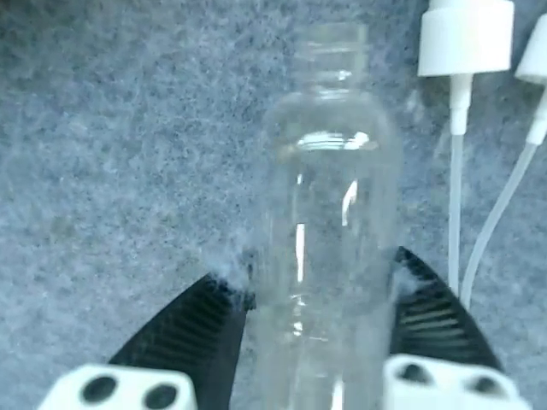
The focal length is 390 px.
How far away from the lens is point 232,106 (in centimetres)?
12.2

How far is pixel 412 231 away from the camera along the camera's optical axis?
0.440 ft

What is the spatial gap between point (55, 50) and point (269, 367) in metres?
0.128

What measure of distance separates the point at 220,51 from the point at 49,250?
0.094m

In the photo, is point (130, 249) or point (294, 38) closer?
point (294, 38)

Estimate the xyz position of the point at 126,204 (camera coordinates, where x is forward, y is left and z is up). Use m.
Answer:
(0.134, 0.051, 0.000)

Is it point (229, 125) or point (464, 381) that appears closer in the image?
point (464, 381)

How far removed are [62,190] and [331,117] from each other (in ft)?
0.308

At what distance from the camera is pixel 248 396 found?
15.0cm

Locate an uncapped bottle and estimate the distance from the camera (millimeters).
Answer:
[329,189], 121 millimeters

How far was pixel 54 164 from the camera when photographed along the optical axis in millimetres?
130

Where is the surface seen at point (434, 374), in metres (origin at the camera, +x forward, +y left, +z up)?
(0.073, -0.030, -0.032)

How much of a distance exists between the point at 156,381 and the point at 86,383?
0.51 inches

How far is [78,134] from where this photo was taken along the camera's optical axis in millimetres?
127

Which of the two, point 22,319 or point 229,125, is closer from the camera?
point 229,125

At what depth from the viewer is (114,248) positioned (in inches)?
5.51

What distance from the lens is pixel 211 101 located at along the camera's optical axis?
0.122m

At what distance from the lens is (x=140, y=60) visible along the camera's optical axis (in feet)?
0.390
